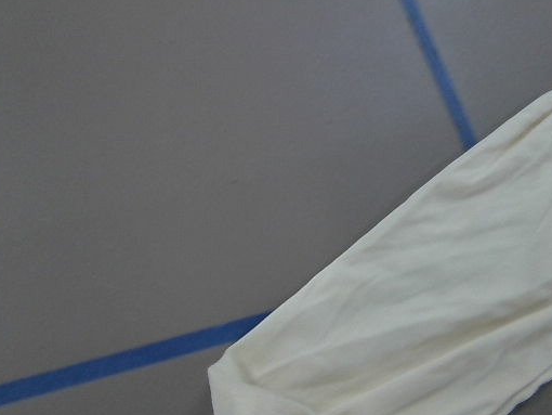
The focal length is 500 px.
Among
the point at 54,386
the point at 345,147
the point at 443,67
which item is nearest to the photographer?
the point at 54,386

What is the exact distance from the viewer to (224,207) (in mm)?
282

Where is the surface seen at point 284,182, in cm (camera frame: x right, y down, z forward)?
(0.5, -1.4, 29.0)

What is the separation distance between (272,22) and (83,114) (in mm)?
134

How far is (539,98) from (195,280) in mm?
241

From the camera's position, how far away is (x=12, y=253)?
0.877ft

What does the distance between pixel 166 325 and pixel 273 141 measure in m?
0.121

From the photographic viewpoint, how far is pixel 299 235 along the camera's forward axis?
0.912 ft

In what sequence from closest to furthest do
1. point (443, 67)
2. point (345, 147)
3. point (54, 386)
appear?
point (54, 386), point (345, 147), point (443, 67)

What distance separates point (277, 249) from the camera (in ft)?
0.900

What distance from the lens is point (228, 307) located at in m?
0.261

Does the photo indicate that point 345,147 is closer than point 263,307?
No

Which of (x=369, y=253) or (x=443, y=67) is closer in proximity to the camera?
(x=369, y=253)

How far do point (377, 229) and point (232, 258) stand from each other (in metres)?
0.082

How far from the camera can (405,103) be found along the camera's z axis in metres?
0.314

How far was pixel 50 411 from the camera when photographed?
0.784 feet

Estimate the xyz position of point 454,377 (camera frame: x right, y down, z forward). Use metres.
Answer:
(0.088, 0.084, 0.247)

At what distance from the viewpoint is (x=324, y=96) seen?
31.3 cm

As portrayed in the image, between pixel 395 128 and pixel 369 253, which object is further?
pixel 395 128

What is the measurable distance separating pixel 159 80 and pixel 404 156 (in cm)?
15.6

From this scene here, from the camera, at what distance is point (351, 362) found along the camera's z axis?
9.84 inches

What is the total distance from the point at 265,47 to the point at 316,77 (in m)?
0.039

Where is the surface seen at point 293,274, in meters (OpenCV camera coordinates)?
(0.010, 0.036, 0.270)
